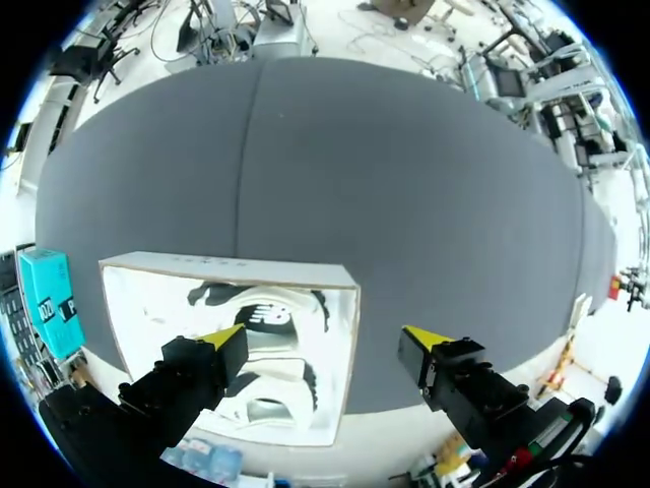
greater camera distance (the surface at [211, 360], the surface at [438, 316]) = The surface at [438, 316]
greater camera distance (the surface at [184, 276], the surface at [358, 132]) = The surface at [358, 132]
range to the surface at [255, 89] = 10 inches
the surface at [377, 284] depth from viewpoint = 12 inches
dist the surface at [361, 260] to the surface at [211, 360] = 10 inches
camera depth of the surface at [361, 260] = 12 inches
